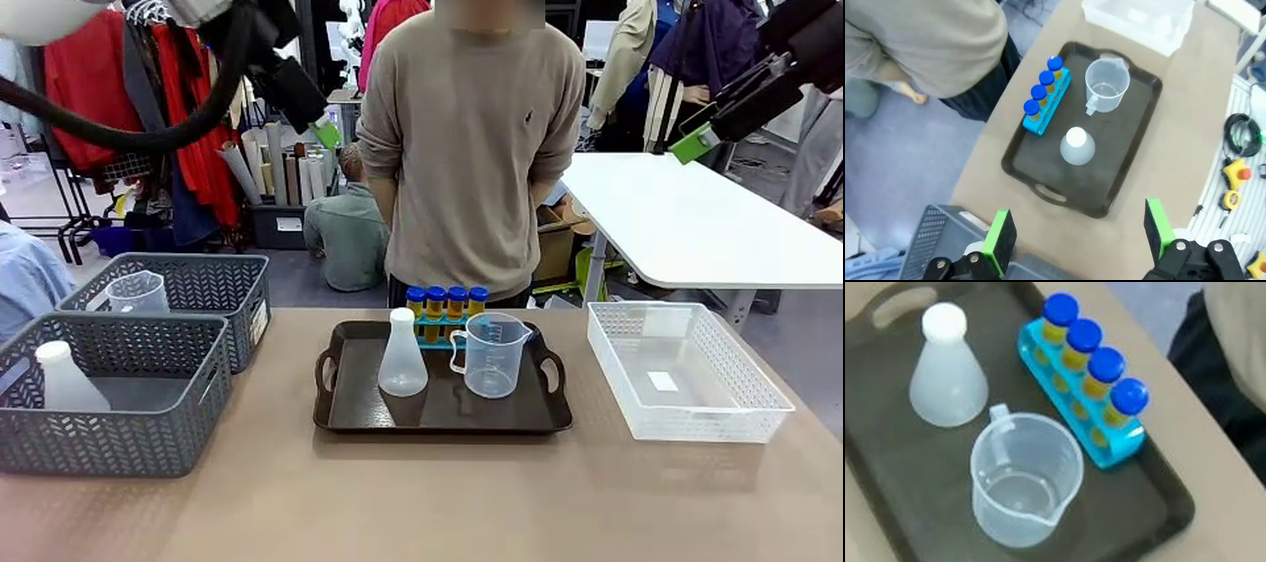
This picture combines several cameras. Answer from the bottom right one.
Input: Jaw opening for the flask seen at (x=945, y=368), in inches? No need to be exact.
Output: Just about 3 inches.
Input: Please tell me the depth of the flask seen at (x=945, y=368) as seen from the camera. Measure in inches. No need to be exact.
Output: 23 inches.
